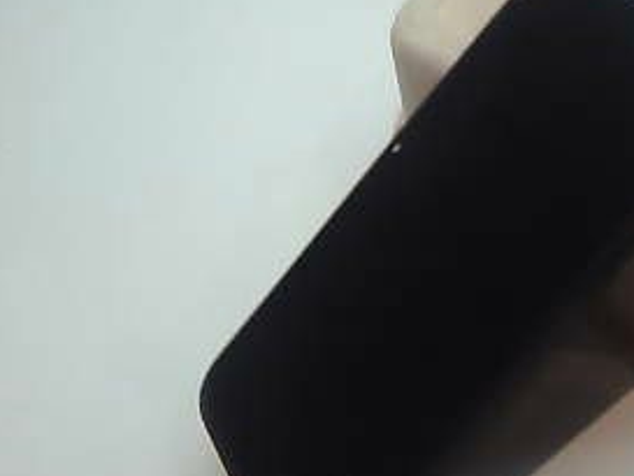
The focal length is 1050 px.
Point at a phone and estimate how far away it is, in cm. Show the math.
Location: (393, 374)
Endpoints: (360, 178), (623, 389)
Size in pixels = √((623 − 360)² + (389 − 178)²) = 337 px
True size ≈ 9.0 cm
Depth = focal length × true size / size in pixels = 1050 × 9.0 / 337 = 28.0 cm
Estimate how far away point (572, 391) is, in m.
0.282
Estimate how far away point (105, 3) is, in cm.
54.9
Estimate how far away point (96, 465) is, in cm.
32.7
